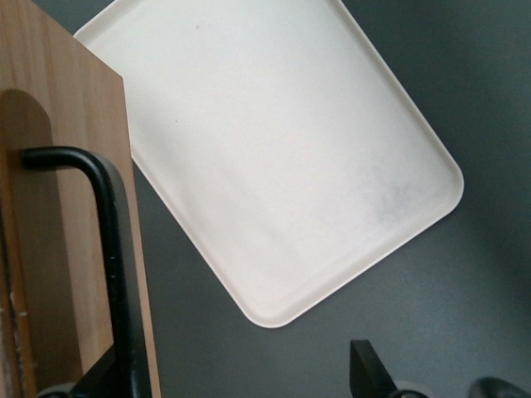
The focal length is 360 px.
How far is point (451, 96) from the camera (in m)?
0.369
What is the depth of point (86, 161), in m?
0.132
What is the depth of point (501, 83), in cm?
36.5
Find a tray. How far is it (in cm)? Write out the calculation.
Location: (283, 146)
Edges: (158, 194), (369, 44)
Apparent size = √((369 - 158)² + (194 - 44)²) = 259 px
Real size ≈ 26.9 cm
Distance = focal length × real size / apparent size = 360 × 26.9 / 259 = 37.4 cm
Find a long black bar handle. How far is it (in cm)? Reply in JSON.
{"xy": [104, 177], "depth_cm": 13.0}
